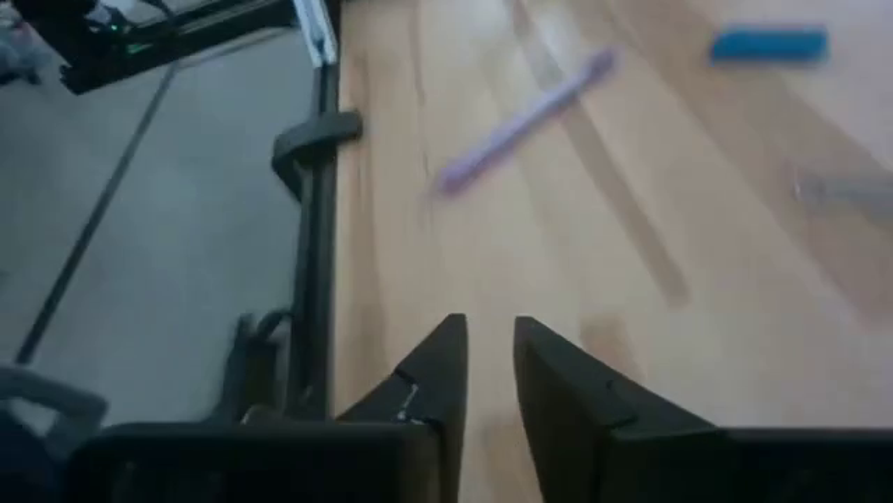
Which side of the blue block at [743, 44] would I tap, right or left as seen in the image, to move it closer to the purple pen at [463, 169]?
right
Would a gripper moving from the blue block at [743, 44] to the purple pen at [463, 169] need to go rightward in the frame?
no
